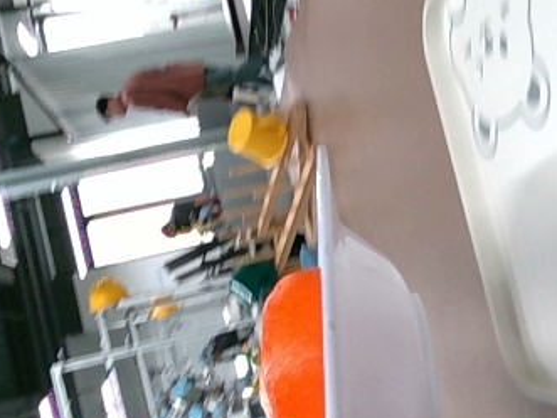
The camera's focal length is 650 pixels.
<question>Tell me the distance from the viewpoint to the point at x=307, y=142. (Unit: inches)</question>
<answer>42</answer>
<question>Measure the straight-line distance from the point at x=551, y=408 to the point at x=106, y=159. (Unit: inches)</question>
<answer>44</answer>
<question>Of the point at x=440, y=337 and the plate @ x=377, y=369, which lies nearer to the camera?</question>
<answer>plate @ x=377, y=369</answer>
